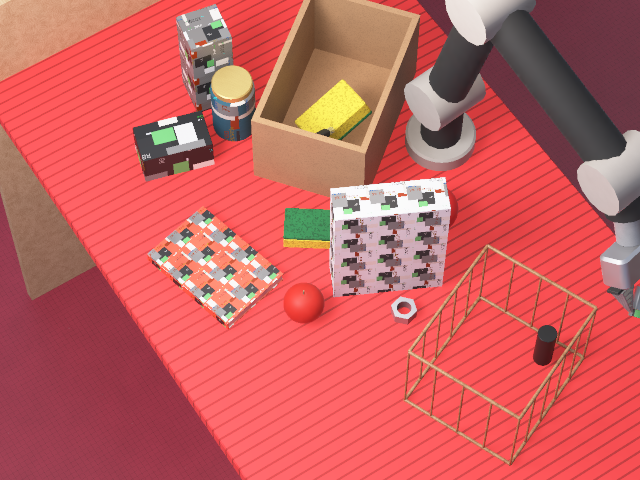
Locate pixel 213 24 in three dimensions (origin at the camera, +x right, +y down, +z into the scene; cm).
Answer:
(-18.1, -36.6, 326.4)

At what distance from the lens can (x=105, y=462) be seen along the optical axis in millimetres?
3902

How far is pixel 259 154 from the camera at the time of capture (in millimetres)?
3274

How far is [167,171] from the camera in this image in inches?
130.83

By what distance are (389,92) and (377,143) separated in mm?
92

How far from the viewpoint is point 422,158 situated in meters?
3.321

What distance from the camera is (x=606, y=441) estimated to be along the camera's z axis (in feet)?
10.118

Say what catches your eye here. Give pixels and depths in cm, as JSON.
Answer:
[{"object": "jar", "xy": [232, 103], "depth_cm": 327.2}, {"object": "nut", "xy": [406, 304], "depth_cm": 319.7}]

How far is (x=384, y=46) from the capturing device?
3.395 metres

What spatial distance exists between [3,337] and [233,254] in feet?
3.218

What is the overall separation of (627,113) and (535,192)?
3.552 feet

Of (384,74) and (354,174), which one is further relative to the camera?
(384,74)

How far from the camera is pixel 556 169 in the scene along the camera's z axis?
334.5cm

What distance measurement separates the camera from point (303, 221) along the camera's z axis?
325.2cm

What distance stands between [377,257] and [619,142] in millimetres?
443

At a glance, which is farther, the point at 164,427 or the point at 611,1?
the point at 611,1

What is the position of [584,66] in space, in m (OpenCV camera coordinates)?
(0.606, -0.397, 4.400)

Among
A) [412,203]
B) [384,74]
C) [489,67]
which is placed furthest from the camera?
[489,67]
